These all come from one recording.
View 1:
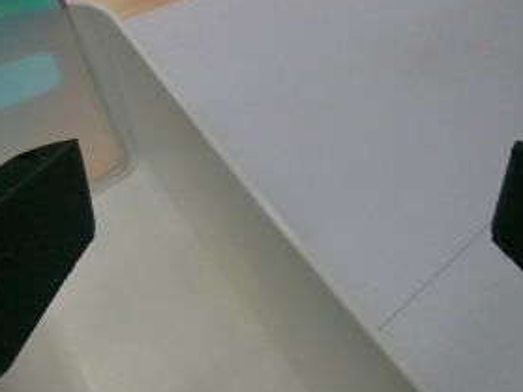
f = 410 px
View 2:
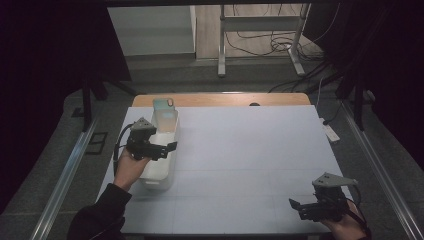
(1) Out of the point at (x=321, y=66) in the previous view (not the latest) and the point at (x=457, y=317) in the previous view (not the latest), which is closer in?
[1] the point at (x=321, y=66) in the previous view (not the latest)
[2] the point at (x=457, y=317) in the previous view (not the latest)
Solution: 2
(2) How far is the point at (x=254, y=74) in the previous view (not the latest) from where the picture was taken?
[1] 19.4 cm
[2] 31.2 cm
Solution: 2
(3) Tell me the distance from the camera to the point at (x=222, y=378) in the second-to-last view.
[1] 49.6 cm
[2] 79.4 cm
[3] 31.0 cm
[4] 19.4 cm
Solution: 4
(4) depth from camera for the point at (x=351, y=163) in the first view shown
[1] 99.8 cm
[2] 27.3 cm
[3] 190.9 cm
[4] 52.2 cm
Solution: 2
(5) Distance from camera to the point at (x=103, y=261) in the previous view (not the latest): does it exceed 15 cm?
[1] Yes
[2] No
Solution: 1
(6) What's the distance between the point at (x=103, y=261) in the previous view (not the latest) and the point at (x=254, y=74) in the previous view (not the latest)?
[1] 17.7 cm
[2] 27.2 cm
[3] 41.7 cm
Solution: 1
